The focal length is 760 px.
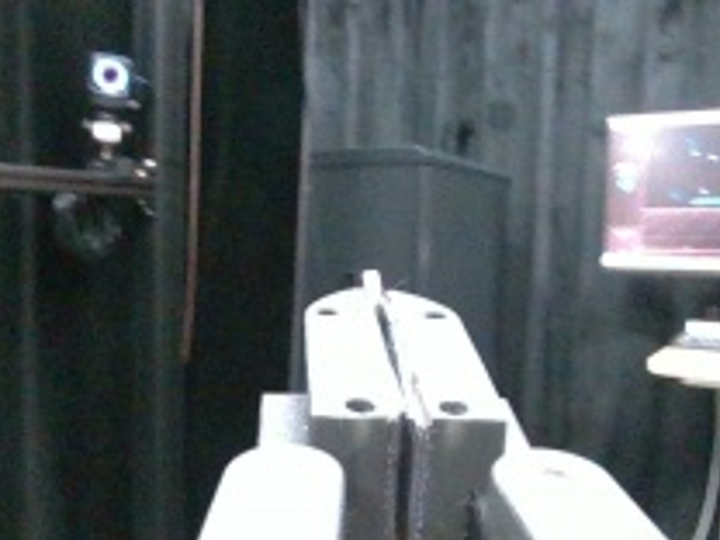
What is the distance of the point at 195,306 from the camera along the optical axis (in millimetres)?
1596

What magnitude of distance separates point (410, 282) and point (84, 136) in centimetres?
72.6

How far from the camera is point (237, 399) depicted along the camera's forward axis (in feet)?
5.109

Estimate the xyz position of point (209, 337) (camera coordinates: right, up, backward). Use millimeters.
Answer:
(-323, -145, -1584)

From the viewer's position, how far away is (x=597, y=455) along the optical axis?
2.017 meters

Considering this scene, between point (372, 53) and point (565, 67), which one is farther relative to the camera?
point (372, 53)

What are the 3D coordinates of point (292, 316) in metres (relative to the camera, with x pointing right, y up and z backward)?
(-0.137, -0.094, -1.492)

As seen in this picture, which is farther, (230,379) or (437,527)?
(230,379)

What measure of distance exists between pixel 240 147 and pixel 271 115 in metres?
0.095

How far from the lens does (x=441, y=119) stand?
7.434ft

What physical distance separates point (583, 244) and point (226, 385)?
3.446 ft

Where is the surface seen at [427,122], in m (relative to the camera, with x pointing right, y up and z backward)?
(0.196, 0.436, -2.285)

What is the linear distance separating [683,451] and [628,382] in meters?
0.211

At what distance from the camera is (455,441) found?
76 mm

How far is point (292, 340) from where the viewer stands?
1.495m

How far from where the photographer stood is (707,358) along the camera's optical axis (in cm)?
144.7

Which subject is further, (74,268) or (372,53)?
(372,53)

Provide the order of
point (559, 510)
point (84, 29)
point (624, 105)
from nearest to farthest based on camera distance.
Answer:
point (559, 510) → point (84, 29) → point (624, 105)

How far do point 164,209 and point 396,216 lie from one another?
1.601ft

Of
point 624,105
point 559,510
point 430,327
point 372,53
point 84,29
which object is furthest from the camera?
point 372,53

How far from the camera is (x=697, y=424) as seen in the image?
1893 millimetres

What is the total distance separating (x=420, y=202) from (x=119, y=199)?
0.624 meters

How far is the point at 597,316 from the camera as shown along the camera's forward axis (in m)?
2.029
